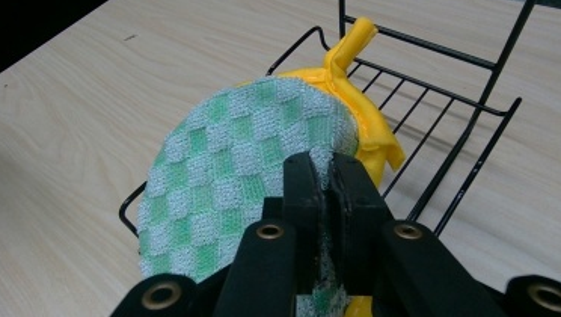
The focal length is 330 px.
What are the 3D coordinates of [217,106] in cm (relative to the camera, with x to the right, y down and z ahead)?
(-2.8, -2.3, 14.8)

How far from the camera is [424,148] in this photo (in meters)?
0.232

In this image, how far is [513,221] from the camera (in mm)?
191

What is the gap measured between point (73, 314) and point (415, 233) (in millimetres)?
235

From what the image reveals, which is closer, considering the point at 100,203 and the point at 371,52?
the point at 100,203

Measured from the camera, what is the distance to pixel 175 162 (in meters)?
0.151

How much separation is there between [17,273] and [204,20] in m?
0.300

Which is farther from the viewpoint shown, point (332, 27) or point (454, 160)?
point (332, 27)

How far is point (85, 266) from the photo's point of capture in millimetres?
233

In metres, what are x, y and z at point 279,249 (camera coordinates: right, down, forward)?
(0.000, 0.018, 0.066)

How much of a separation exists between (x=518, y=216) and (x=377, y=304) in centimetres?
16.9

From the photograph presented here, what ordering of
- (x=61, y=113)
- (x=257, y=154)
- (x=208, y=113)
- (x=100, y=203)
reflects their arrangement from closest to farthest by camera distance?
(x=257, y=154) < (x=208, y=113) < (x=100, y=203) < (x=61, y=113)

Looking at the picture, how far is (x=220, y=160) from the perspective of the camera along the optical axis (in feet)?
0.449

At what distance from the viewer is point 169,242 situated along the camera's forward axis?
139mm

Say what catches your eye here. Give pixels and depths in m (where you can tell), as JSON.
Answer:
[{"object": "black wire rack", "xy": [466, 135]}, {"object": "round pot holder", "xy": [236, 183], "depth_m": 0.129}]

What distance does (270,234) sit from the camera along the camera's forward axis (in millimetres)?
72

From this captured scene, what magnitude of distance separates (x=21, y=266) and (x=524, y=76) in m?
0.408

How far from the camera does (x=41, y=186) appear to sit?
0.935ft
